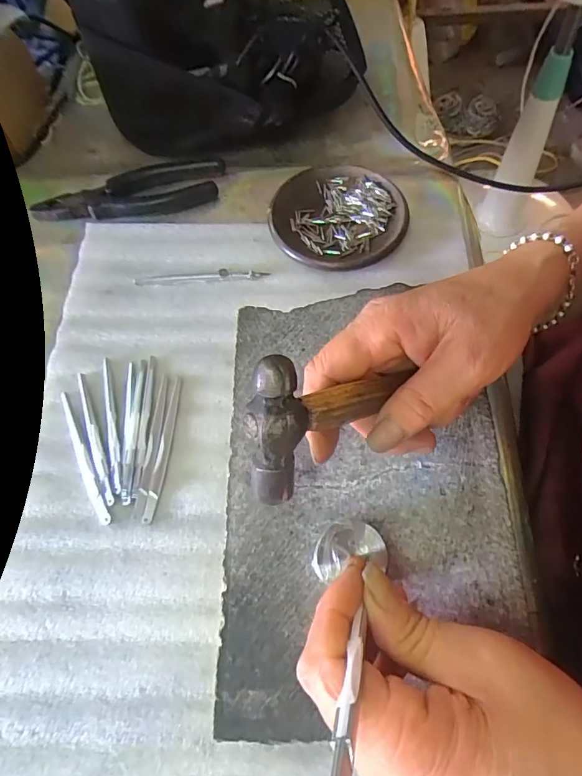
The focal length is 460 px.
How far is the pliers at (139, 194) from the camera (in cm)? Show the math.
Opposite edges: (30, 210), (225, 174)
True span parallel to the image plane ≈ 17.7 cm
Span in pixels = √((225 - 30)² + (210 - 174)²) = 198 px
Distance = focal length · true span / span in pixels = 460 · 17.7 / 198 = 41.1 cm
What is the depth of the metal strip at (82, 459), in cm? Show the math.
Opposite edges: (61, 396), (106, 526)
True span parallel to the image plane ≈ 9.4 cm
Span in pixels = √((106 - 61)² + (526 - 396)²) = 138 px
Distance = focal length · true span / span in pixels = 460 · 9.4 / 138 = 31.3 cm
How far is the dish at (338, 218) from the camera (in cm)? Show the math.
Opposite edges: (268, 218), (409, 218)
True span parallel to the image plane ≈ 12.0 cm
Span in pixels = 409 - 268 = 141 px
Distance = focal length · true span / span in pixels = 460 · 12.0 / 141 = 39.1 cm
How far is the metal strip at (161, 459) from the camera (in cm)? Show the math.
Opposite edges: (179, 377), (147, 524)
True span parallel to the image plane ≈ 10.3 cm
Span in pixels = √((179 - 147)² + (524 - 377)²) = 150 px
Distance = focal length · true span / span in pixels = 460 · 10.3 / 150 = 31.6 cm
